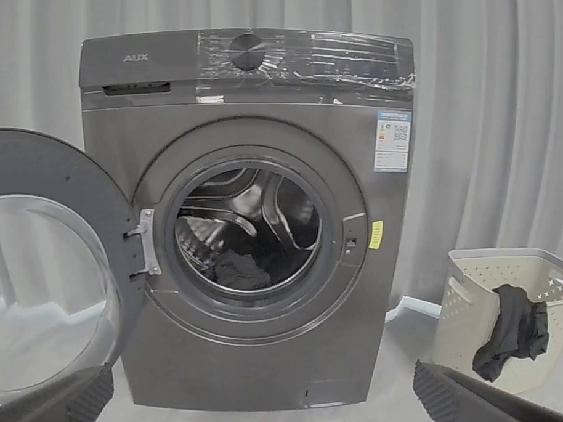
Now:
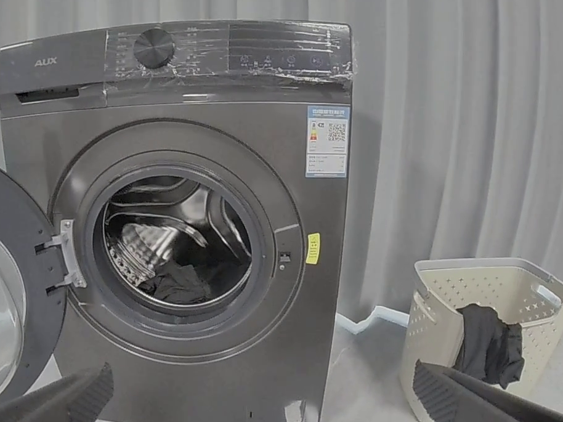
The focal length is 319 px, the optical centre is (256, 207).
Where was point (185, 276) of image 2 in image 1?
[245, 264]
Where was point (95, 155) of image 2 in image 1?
[181, 148]
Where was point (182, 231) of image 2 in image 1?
[232, 224]
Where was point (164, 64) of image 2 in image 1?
[256, 67]
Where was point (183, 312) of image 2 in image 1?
[248, 297]
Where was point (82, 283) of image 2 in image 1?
[157, 271]
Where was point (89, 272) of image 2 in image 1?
[166, 260]
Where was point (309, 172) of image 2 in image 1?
[376, 167]
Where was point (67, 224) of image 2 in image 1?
[147, 214]
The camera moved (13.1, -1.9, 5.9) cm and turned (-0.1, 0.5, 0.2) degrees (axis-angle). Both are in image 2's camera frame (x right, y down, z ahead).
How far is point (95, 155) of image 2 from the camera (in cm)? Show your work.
In image 1: (181, 148)
Lens distortion: too large to triangulate
Estimated depth: about 49.5 cm
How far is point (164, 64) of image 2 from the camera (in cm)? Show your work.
In image 1: (256, 67)
Lens distortion: too large to triangulate
Estimated depth: about 44.1 cm
